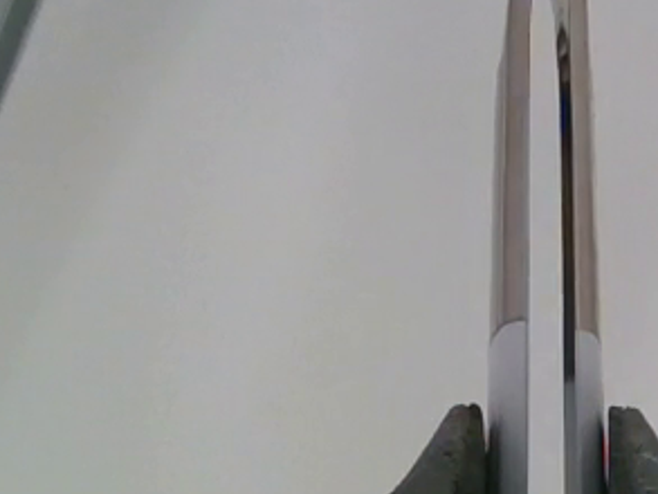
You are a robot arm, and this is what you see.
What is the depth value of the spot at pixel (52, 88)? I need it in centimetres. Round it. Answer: 37 centimetres.
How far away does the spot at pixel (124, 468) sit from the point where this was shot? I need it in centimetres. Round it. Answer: 35 centimetres.
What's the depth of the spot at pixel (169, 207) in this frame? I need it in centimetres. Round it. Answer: 36 centimetres.
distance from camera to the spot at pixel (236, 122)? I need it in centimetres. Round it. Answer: 36 centimetres.
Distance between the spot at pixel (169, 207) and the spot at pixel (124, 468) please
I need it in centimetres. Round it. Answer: 9 centimetres.
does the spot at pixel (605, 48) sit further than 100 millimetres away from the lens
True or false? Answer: True.
